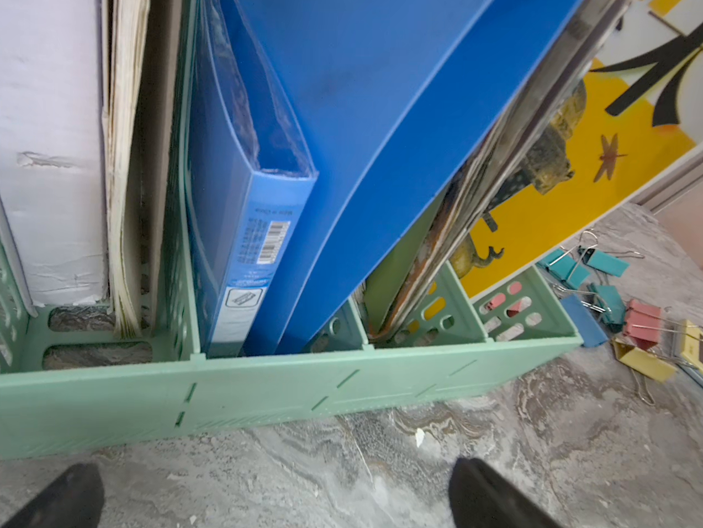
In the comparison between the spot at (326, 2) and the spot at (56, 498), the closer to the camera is the spot at (56, 498).
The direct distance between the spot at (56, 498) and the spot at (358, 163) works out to 9.8cm.
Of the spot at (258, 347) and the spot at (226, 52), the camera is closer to the spot at (226, 52).
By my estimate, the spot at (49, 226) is 14.2cm from the camera.
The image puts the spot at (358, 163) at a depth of 9.9cm.
